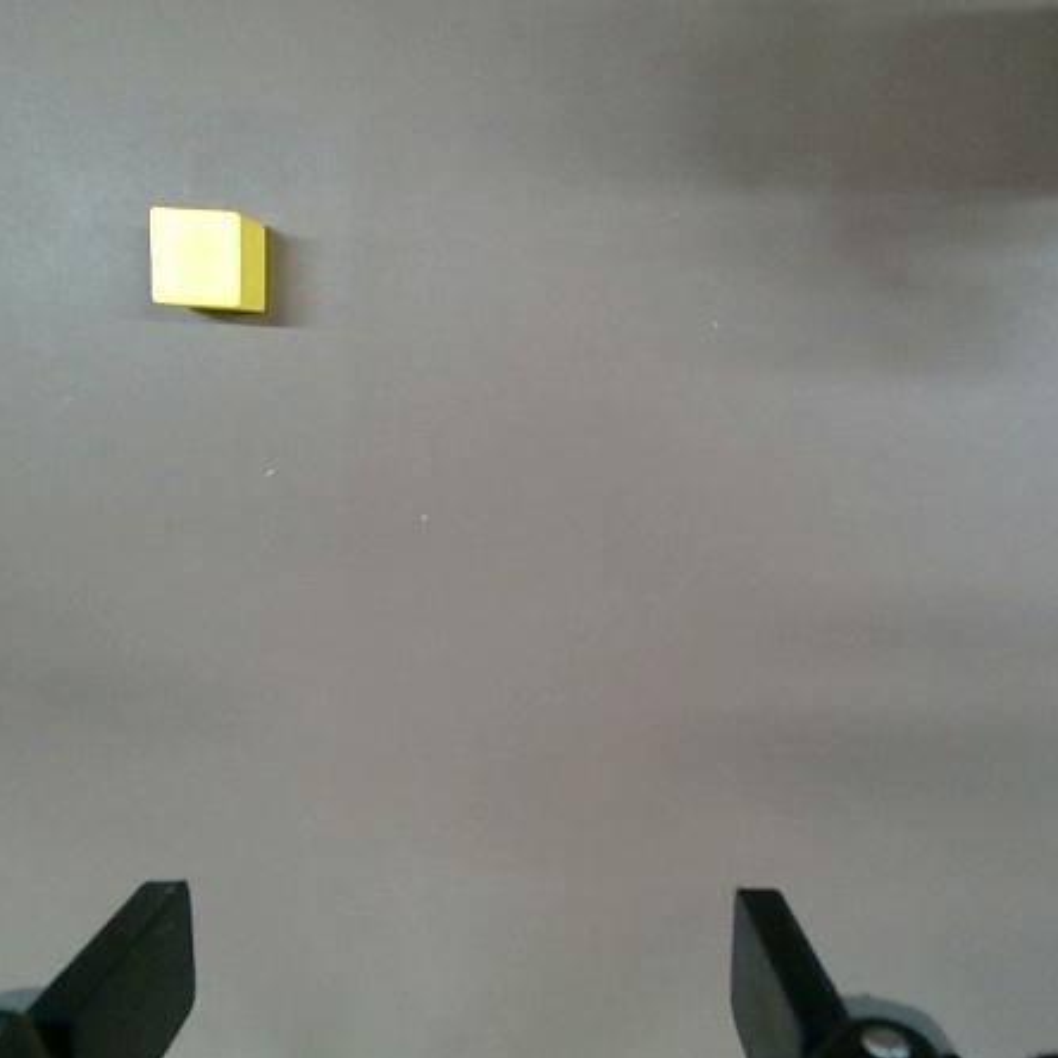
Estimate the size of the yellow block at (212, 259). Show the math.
True span: about 6.1 cm
Edge pixels: (151, 259), (265, 259)
Span in pixels = 265 - 151 = 114 px
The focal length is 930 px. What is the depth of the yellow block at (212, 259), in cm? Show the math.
Distance from the camera = focal length * true span / span in pixels = 930 * 6.1 / 114 = 49.8 cm
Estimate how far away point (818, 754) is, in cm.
59.7
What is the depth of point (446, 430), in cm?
55.9
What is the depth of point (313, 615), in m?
0.586
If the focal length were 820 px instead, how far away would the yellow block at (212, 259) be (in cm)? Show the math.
Distance from the camera = focal length * true span / span in pixels = 820 * 6.1 / 114 = 43.9 cm
